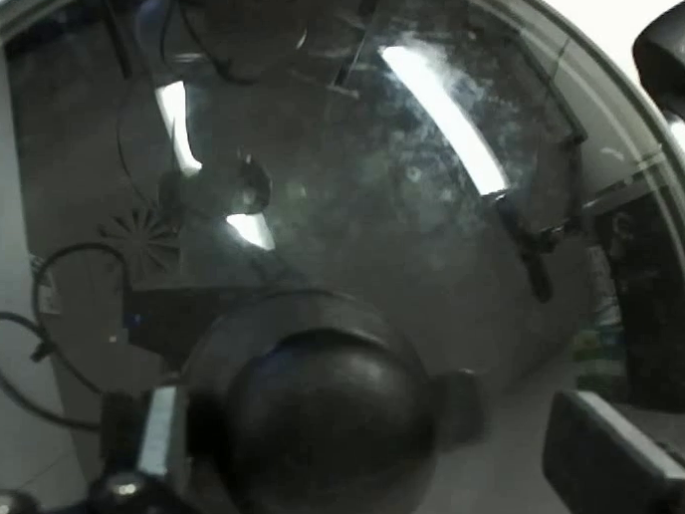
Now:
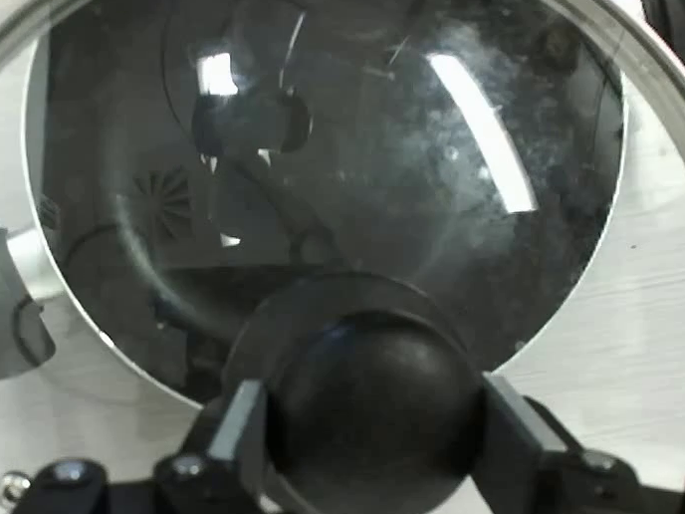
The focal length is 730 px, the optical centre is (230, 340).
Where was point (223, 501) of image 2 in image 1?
on the gripper
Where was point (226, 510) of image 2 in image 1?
on the gripper
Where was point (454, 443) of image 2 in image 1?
moved
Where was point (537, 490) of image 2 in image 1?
on the gripper
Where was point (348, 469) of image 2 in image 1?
moved
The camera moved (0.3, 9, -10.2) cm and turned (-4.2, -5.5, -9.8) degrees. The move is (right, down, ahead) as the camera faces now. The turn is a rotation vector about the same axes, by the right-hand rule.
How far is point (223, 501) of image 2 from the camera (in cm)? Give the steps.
Match in image 1: it moves with the camera, so can't triangulate
Depth ≈ 10.9 cm
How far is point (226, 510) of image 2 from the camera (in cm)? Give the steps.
Match in image 1: it moves with the camera, so can't triangulate
Depth ≈ 10.6 cm
